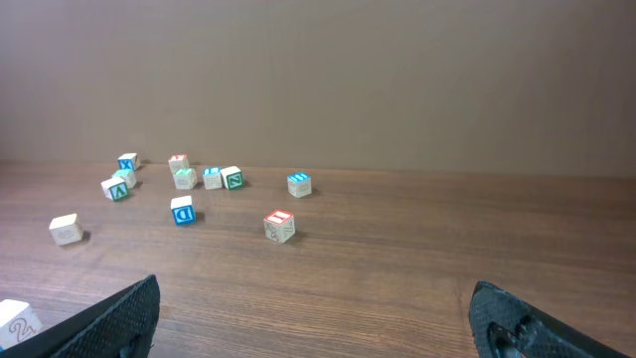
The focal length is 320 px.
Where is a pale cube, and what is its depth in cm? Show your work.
Pixel: (65, 228)
Edges: (62, 217), (69, 242)
Size in the image = sqrt((69 - 62)^2 + (242 - 217)^2) = 26 px
Actual size ≈ 3.8 cm
Distance = focal length * actual size / size in the image = 320 * 3.8 / 26 = 46.8 cm
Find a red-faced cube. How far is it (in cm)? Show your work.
Pixel: (279, 220)
Edges: (279, 210), (279, 242)
Size in the image = 242 - 210 = 32 px
Actual size ≈ 4.2 cm
Distance = focal length * actual size / size in the image = 320 * 4.2 / 32 = 42.0 cm
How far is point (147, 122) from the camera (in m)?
0.683
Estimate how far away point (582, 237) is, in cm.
39.8
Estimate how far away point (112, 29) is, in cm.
60.4
